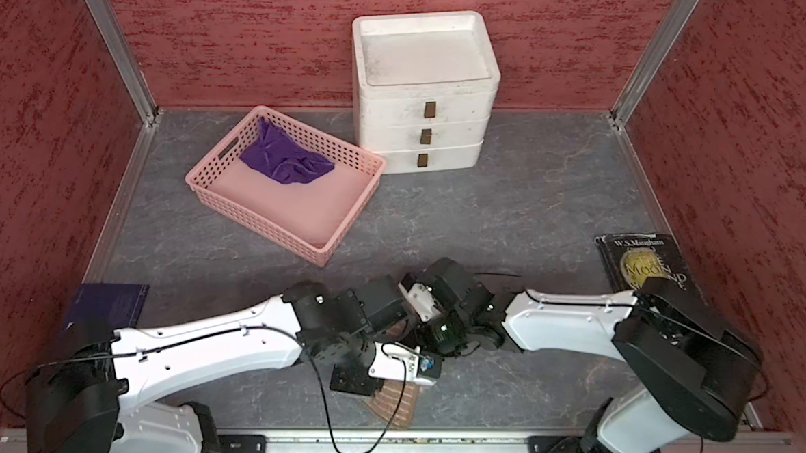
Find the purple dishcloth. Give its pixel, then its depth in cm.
(276, 155), 110.0 cm
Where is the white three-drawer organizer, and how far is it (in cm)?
(422, 115), 97.8 cm
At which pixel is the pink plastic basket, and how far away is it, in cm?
(312, 218), 103.9 cm
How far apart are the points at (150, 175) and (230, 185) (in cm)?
19.0
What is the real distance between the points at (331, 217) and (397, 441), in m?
0.43
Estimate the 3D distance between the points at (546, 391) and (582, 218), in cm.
37.9
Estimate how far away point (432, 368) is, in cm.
64.7
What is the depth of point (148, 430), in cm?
53.4
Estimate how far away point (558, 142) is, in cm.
118.4
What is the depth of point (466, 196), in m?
1.08
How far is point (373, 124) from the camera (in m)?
0.99
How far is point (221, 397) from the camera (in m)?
0.82
